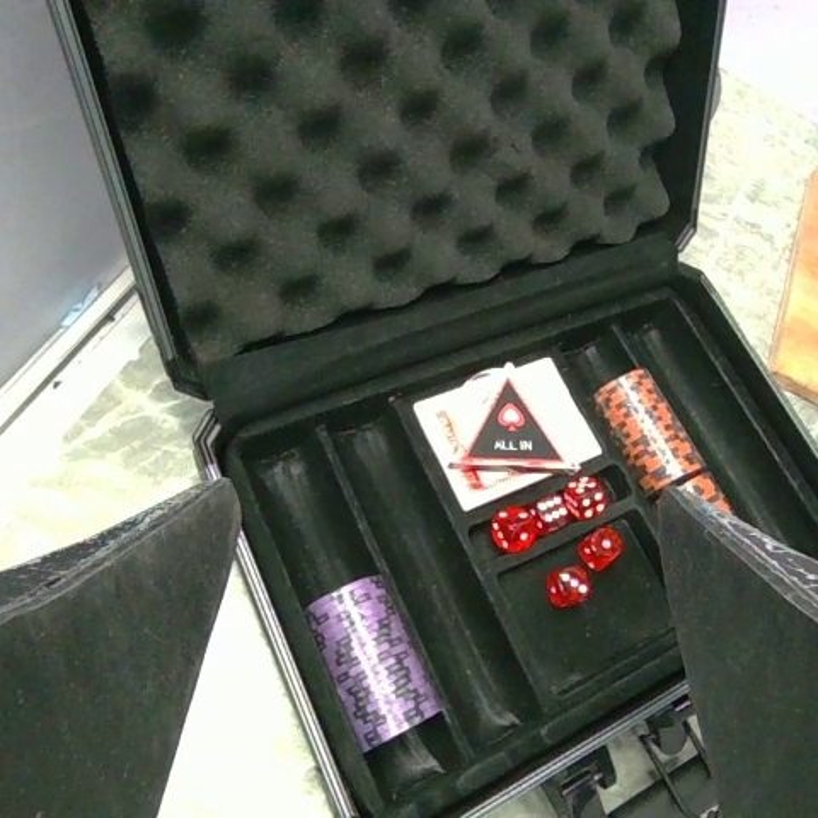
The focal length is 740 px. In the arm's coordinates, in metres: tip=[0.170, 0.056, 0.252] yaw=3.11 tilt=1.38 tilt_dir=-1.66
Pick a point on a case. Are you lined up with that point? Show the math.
Case: at (404, 169)
Where the gripper would land if lowered vertically: (336, 657)
Offset right in the image ≈ 0.004 m
Offset up in the image ≈ 0.218 m
Image right, in the arm's axes = (cos(yaw), sin(yaw)) = (cos(3.11), sin(3.11)) = (-1.000, 0.032)
Image up, in the arm's axes = (-sin(yaw), cos(yaw)) = (-0.032, -1.000)
Move = offset right · image right + offset up · image up = 0.004 · (-1.000, 0.032) + 0.218 · (-0.032, -1.000) = (-0.011, -0.218) m
New position = tip + move = (0.170, 0.056) + (-0.011, -0.218) = (0.159, -0.162) m
Distance to move = √((-0.011)² + (-0.218)²) = 0.218 m
Lined up (within 0.02 m)? 0.218 ≥ 0.02, so no
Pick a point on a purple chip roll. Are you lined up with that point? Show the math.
Purple chip roll: at (358, 629)
Where the gripper would land if lowered vertically: (336, 657)
Offset right in the image ≈ 0.008 m
Offset up in the image ≈ 0.011 m
Image right, in the arm's axes = (cos(yaw), sin(yaw)) = (cos(3.11), sin(3.11)) = (-1.000, 0.032)
Image up, in the arm's axes = (-sin(yaw), cos(yaw)) = (-0.032, -1.000)
Move = offset right · image right + offset up · image up = 0.008 · (-1.000, 0.032) + 0.011 · (-0.032, -1.000) = (-0.008, -0.011) m
New position = tip + move = (0.170, 0.056) + (-0.008, -0.011) = (0.162, 0.045) m
Distance to move = √((-0.008)² + (-0.011)²) = 0.014 m
Lined up (within 0.02 m)? 0.014 < 0.02, so yes
